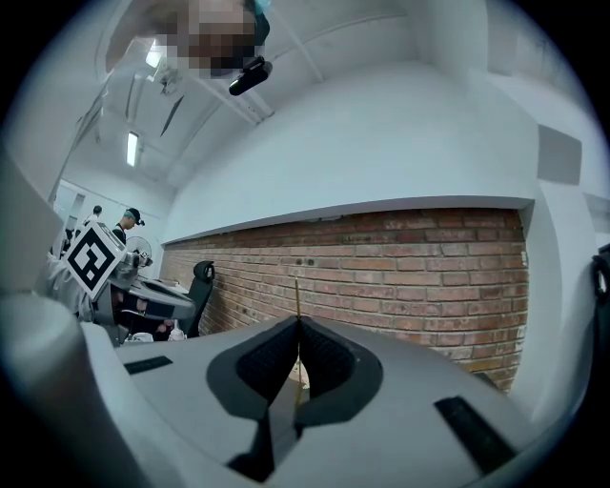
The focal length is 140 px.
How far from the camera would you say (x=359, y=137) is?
1.989 feet

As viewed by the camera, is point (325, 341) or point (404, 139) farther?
point (404, 139)

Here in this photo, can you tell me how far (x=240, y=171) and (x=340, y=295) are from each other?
1.286 meters

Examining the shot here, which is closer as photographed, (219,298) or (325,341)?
(325,341)

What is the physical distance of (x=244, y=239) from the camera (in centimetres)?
107.3

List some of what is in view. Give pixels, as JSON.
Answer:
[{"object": "slim handle", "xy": [296, 300]}]

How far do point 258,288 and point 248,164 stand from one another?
1.035 m

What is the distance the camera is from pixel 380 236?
0.588m

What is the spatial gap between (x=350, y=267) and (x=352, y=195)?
12.20 inches

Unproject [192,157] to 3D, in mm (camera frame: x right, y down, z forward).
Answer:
(-2314, -1841, 2293)

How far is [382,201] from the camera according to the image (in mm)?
498

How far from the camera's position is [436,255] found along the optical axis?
45.2cm

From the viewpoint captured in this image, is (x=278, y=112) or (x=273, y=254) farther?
(x=278, y=112)

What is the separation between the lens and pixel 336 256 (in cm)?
67.1

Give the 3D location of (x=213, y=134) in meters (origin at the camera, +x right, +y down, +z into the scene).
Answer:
(-1.495, -1.869, 1.842)

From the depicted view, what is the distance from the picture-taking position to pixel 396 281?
0.512 m

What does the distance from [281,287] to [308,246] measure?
27.4 centimetres

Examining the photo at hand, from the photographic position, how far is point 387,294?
0.516 m
